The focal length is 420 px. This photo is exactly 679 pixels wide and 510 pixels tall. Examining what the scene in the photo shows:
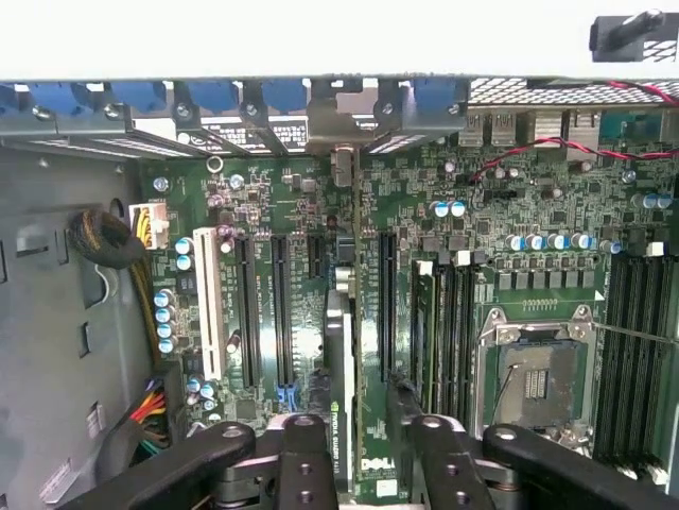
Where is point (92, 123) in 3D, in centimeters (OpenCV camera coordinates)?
(-7.2, -4.0, 12.2)

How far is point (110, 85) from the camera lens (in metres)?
0.116

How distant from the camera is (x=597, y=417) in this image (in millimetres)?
268

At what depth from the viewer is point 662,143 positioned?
0.799 feet

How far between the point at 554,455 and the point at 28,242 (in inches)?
6.96

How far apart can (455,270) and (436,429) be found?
0.148 metres

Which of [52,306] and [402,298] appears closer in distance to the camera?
[52,306]

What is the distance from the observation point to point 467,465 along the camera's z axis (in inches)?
3.40

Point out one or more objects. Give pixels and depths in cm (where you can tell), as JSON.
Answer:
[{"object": "gpu", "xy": [340, 373]}, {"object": "motherboard", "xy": [530, 213], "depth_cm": 24.5}]

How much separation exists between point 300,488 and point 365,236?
0.174 metres

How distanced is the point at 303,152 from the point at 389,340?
12.0cm

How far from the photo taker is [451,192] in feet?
0.789

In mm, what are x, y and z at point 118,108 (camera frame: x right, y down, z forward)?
(-64, -44, 121)

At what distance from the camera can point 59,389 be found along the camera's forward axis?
0.544ft

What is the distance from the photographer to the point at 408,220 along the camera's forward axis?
0.795 ft

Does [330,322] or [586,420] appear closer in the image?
[330,322]

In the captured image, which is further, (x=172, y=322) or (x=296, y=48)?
(x=172, y=322)

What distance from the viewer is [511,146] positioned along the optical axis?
222 millimetres
